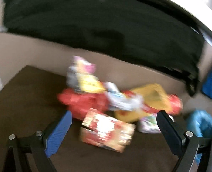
- Find the distance between the point at (61, 54) and the point at (199, 68).
A. 68 cm
B. 26 cm
C. 42 cm
D. 110 cm
- C
- I'd like the distance from the camera to the red patterned box near (107, 129).
A. 20 cm
B. 12 cm
- A
- What distance is the point at (164, 24) from the camera at?
A. 19 cm
B. 27 cm
C. 13 cm
- A
- how far between the red patterned box near (107, 129) and the point at (201, 103)
A. 59 cm
B. 41 cm
C. 125 cm
D. 86 cm
- B
- The point at (199, 68) and the point at (71, 2): which of them is farther from the lens?
A. the point at (71, 2)
B. the point at (199, 68)
- B
